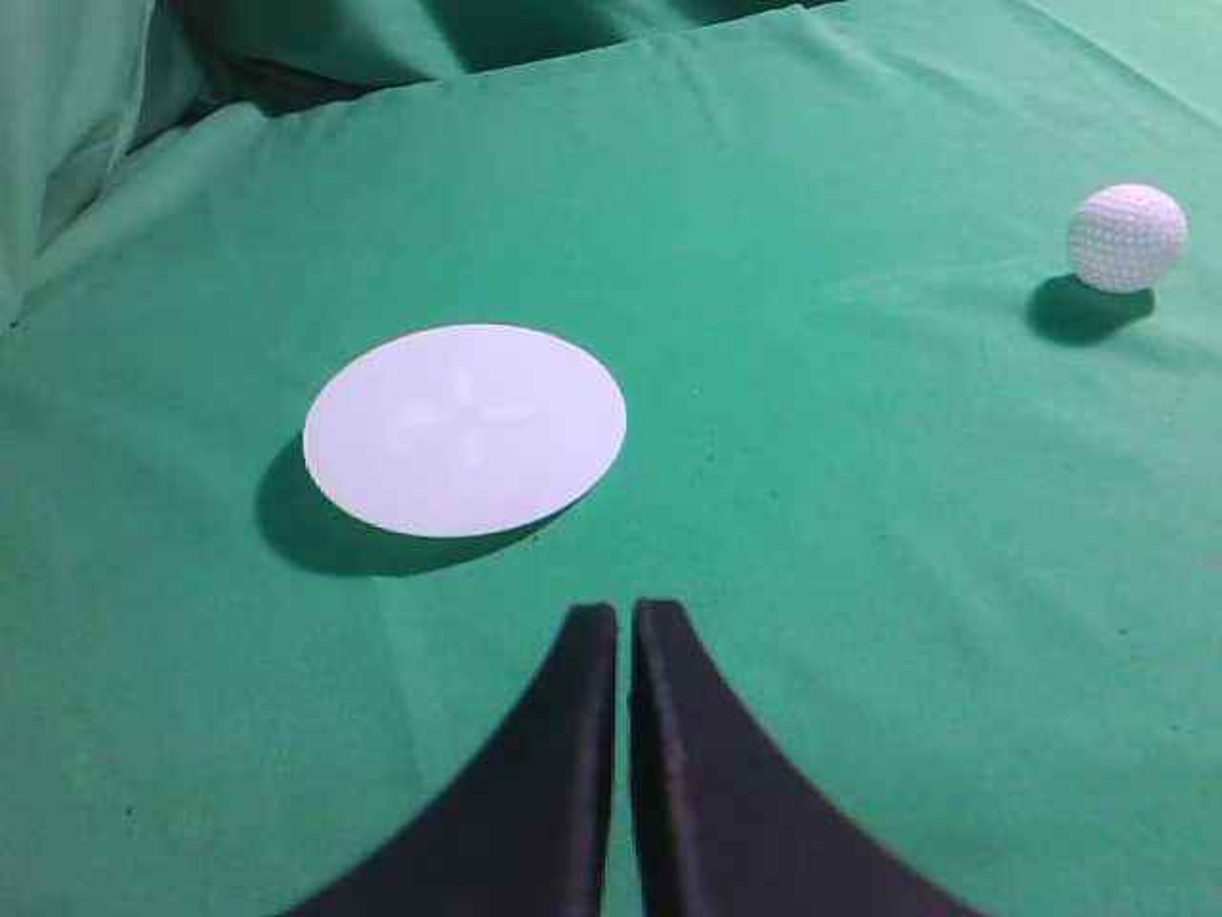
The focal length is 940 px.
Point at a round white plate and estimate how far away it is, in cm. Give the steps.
Pixel: (466, 430)
Endpoints: (304, 431), (625, 431)
Span in the image = 625 − 304 = 321 px
Physical span ≈ 12.1 cm
Depth = focal length × physical span ÷ span in the image = 940 × 12.1 ÷ 321 = 35.4 cm
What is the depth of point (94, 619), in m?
0.314
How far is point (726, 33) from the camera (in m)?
0.659
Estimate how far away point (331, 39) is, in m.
0.652
